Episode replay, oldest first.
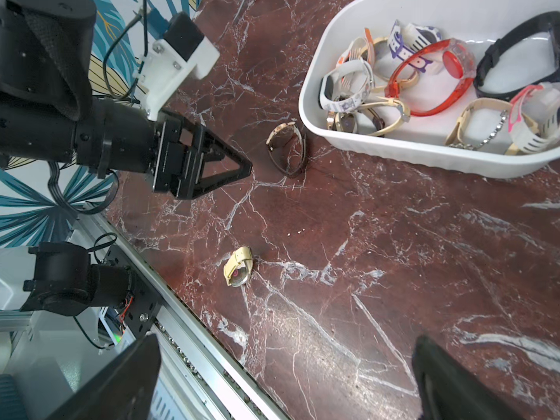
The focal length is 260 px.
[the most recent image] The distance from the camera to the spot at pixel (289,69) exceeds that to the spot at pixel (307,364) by 120mm.
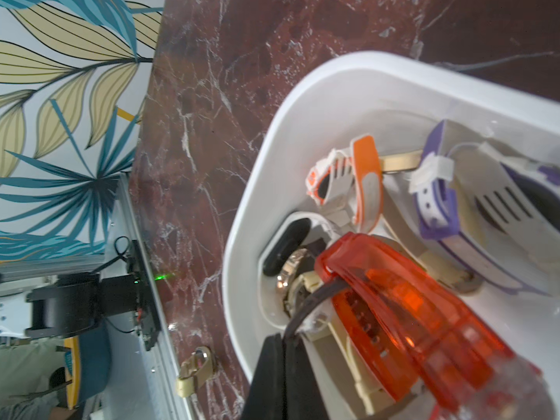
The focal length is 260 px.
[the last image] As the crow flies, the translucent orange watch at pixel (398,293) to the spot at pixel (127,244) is 625mm.
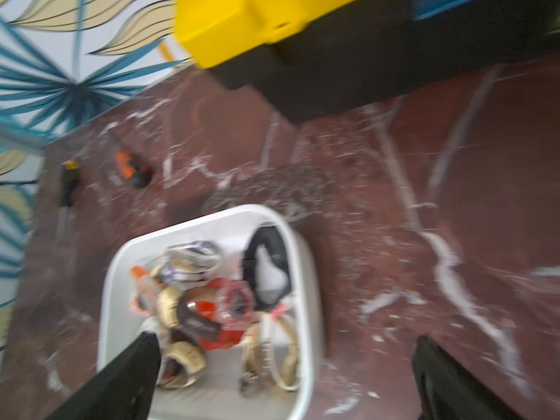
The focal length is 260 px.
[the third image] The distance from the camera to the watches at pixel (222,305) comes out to 239mm.
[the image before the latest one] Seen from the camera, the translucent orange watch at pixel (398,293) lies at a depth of 84mm.
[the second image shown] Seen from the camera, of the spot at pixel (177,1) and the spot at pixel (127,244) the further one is the spot at pixel (127,244).
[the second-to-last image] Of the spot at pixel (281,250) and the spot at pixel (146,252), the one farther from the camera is the spot at pixel (146,252).
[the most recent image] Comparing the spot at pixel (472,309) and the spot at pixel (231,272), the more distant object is the spot at pixel (231,272).
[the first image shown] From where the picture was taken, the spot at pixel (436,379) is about 82mm away.
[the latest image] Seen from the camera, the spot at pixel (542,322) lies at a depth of 178mm.
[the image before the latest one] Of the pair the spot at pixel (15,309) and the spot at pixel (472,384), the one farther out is the spot at pixel (15,309).
